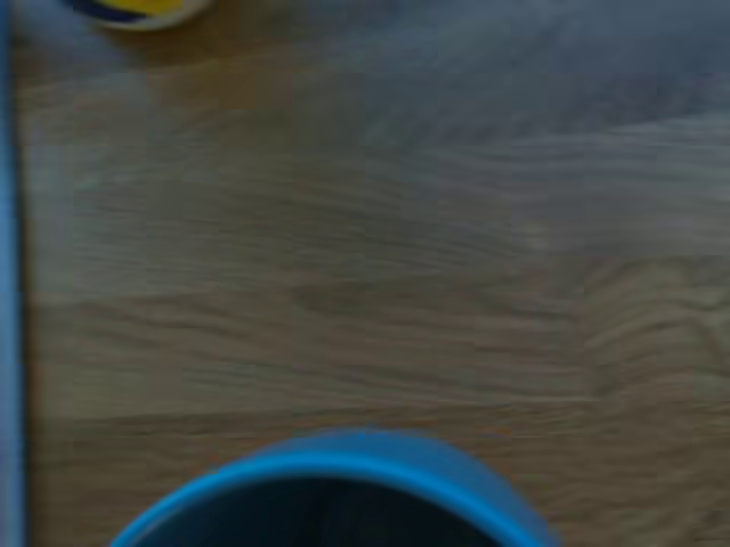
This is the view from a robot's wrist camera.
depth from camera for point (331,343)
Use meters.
Around 0.277 meters

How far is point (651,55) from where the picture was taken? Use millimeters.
Around 265 millimeters

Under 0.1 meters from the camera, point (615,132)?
No

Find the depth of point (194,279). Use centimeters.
Around 29.1 centimeters

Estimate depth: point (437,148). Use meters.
Around 0.278 meters

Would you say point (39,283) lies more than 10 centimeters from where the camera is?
Yes

